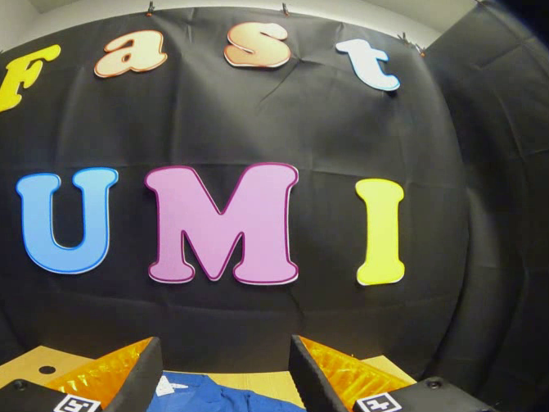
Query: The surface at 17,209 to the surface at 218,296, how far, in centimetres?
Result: roughly 63.9 cm
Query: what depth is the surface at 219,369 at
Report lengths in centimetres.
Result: Looks like 58.6 cm.
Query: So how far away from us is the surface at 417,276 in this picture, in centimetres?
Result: Around 66.6 cm.
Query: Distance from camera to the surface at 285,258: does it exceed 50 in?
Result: no
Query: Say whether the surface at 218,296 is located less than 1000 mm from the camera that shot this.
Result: yes
